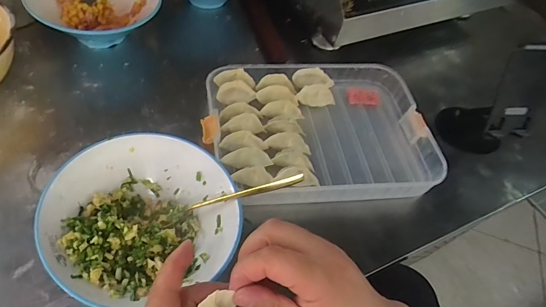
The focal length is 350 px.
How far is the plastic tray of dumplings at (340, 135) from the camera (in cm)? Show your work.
Edges: (208, 113), (415, 105)
Real size: about 29.4 cm
Size in the image = sqrt((415 - 208)^2 + (113 - 105)^2) = 207 px
Depth = focal length * real size / size in the image = 350 * 29.4 / 207 = 49.7 cm
